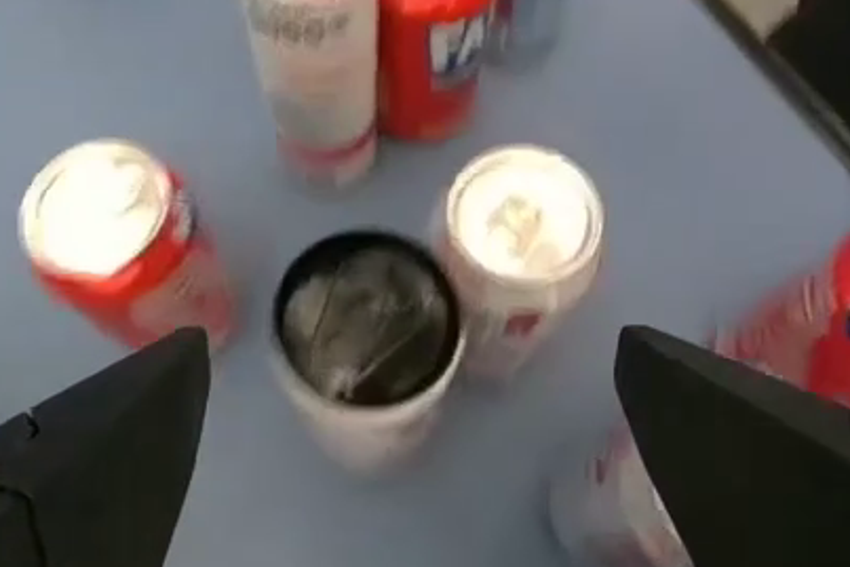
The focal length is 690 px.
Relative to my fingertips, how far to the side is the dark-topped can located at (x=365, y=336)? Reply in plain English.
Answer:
In the left-right direction, the dark-topped can located at (x=365, y=336) is displaced from the claw by 0.005 metres left.
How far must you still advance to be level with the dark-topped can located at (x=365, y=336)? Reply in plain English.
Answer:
For the fingertips to be even with the dark-topped can located at (x=365, y=336), the arm must advance 0.090 metres.
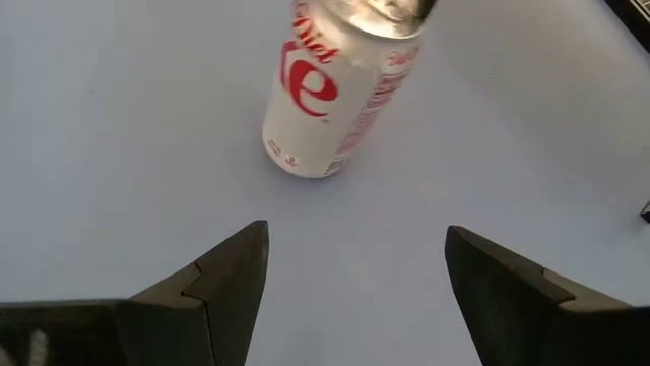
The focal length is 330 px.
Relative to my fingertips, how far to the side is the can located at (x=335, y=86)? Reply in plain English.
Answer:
In the left-right direction, the can located at (x=335, y=86) is displaced from the claw by 0.008 metres left.
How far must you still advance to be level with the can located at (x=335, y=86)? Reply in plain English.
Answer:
For the fingertips to be even with the can located at (x=335, y=86), the arm must advance 0.062 metres.
